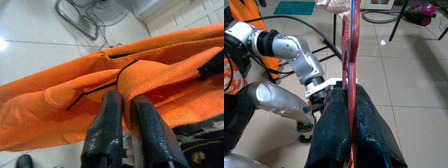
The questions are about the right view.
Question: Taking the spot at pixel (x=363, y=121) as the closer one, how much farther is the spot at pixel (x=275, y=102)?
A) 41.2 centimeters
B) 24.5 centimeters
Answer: A)

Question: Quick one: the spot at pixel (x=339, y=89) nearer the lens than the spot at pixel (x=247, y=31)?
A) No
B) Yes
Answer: B)

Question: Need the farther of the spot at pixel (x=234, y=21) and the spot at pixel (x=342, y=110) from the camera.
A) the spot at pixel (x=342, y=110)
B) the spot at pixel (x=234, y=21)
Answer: B)

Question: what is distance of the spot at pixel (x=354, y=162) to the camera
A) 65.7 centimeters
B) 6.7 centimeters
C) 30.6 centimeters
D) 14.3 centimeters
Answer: B)

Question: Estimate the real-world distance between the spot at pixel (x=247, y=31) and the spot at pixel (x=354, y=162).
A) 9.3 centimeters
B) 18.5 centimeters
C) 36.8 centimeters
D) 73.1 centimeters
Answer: C)

